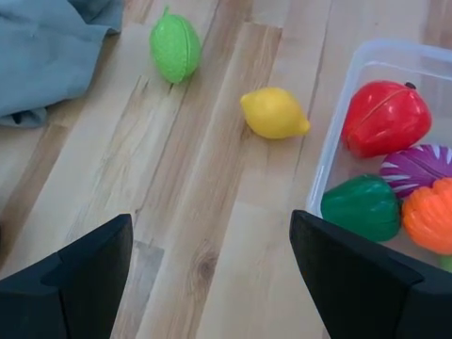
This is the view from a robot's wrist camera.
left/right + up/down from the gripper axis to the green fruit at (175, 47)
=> 1.7 centimetres to the left, then 6.8 centimetres up
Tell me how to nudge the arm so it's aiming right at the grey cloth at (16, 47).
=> 17.0 centimetres to the left, then 6.9 centimetres up
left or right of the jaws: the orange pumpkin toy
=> right
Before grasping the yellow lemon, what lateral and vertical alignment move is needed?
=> 6.6 centimetres to the right, then 1.2 centimetres up
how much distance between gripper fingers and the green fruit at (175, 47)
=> around 21.8 centimetres
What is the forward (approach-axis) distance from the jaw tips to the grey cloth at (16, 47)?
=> around 21.6 centimetres
